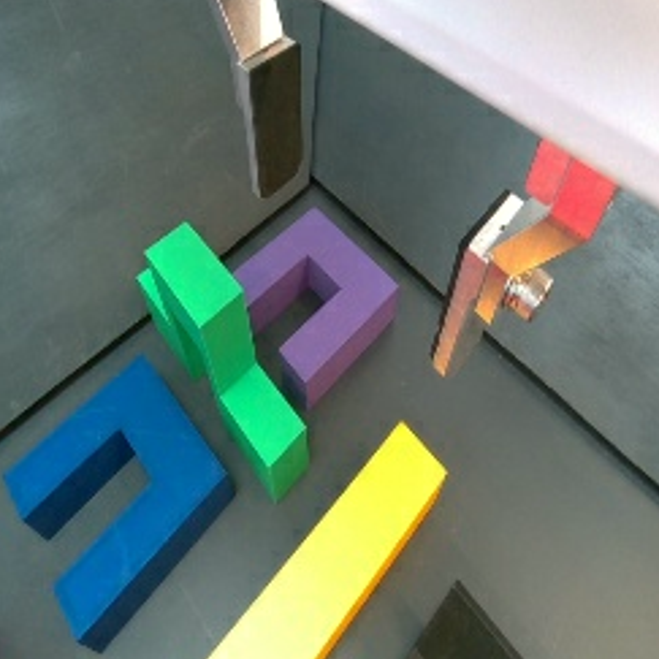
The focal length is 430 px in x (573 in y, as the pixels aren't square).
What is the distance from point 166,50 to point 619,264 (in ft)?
1.218

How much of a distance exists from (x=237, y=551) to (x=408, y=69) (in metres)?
0.330

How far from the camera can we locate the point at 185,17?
357 millimetres

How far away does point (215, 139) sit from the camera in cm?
37.6

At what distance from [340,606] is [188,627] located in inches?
3.84

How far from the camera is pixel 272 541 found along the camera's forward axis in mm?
275

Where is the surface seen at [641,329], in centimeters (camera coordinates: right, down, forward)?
(21.7, 0.0, 29.3)

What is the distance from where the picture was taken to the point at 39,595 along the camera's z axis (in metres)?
0.258

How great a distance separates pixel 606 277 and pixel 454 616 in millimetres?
210

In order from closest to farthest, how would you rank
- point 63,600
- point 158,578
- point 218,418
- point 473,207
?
point 63,600 → point 158,578 → point 218,418 → point 473,207

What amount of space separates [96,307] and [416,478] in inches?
10.22

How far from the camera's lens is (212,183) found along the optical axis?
37.7 centimetres

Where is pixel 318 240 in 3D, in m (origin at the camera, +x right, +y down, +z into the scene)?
(-0.009, -0.057, 0.361)

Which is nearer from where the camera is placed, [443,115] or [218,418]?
[218,418]

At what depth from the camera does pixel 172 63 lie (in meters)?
0.352

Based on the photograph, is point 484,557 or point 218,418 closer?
point 484,557

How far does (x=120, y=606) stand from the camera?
238 mm

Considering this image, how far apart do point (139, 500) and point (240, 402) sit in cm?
7.4

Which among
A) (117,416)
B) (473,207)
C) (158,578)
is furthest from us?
(473,207)

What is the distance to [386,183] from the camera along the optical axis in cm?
39.3

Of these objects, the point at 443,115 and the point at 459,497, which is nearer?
the point at 459,497

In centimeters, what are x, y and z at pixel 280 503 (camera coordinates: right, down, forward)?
(-3.3, 8.8, 28.7)

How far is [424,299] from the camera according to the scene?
1.216 ft
